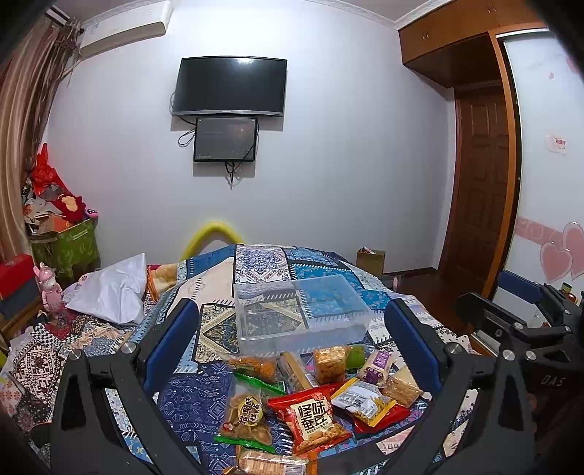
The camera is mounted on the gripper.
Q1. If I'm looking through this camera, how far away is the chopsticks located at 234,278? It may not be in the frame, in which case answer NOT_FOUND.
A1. NOT_FOUND

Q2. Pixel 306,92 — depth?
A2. roughly 1.35 meters

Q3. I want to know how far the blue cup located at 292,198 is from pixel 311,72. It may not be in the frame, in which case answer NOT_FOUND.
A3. NOT_FOUND

